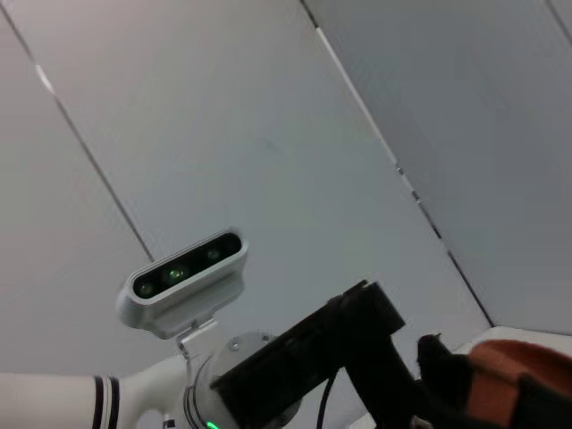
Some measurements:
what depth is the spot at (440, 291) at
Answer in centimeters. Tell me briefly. 93.5 cm from the camera.
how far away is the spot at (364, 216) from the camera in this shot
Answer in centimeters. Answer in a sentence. The camera is 91.8 cm from the spot at (364, 216).
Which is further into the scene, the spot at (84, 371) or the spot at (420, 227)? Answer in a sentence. The spot at (420, 227) is more distant.
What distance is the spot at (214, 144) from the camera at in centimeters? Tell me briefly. 87.3 cm or so.
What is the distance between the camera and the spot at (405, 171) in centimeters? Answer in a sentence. It's roughly 94.2 cm from the lens.
